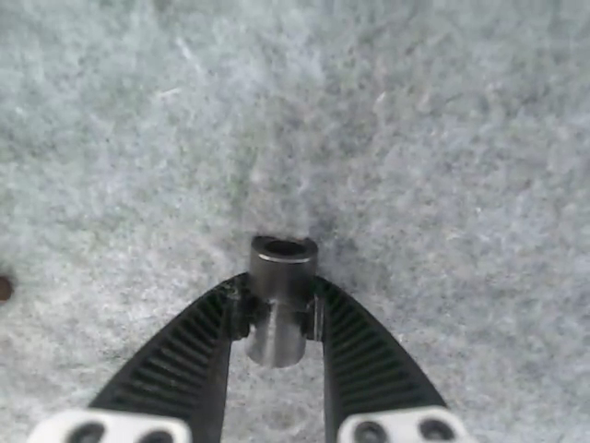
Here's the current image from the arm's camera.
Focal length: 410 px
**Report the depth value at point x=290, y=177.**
0.113 m.

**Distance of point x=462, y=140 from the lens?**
0.107 m.

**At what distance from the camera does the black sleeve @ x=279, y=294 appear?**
0.106 m.

